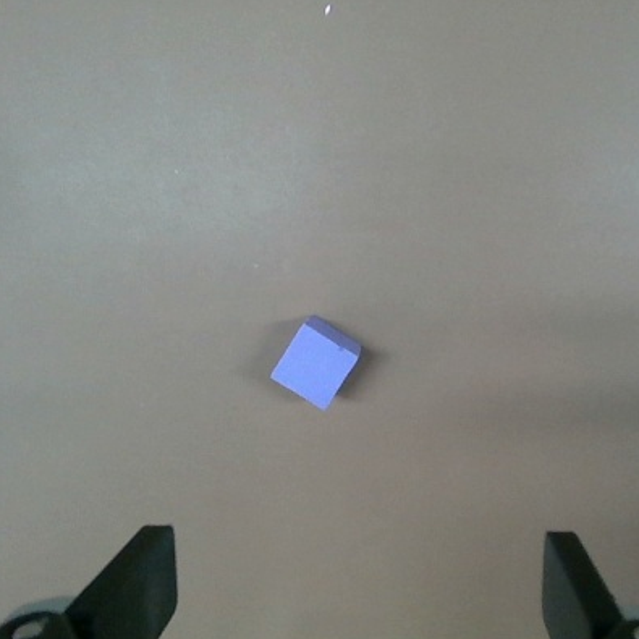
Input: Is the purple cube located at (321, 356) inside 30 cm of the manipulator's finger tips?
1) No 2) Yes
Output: 1
